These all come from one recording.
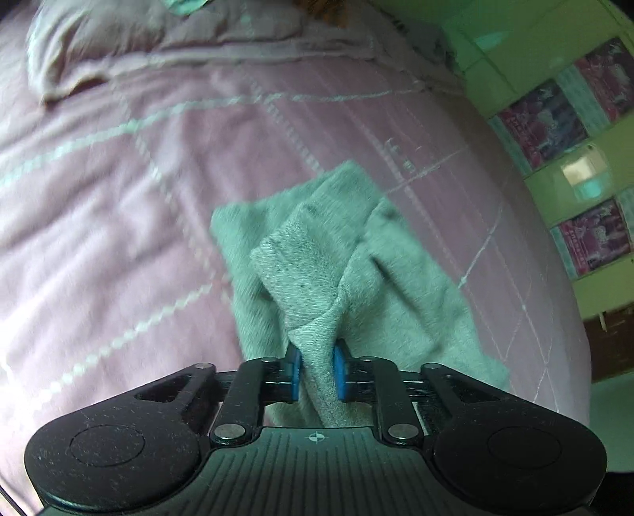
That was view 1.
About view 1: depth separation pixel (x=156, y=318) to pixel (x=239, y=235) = 3.4 cm
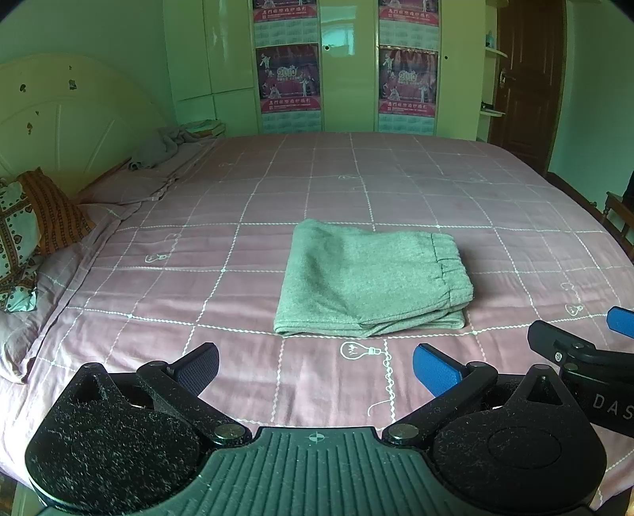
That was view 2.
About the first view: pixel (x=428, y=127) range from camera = 46.6 cm
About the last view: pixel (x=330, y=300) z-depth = 45.1 cm
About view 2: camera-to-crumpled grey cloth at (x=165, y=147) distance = 108.7 cm
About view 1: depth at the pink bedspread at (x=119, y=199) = 15.8 cm
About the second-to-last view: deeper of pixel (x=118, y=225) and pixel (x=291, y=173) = Pixel (x=291, y=173)
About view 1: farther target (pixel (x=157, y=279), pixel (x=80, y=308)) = Pixel (x=157, y=279)
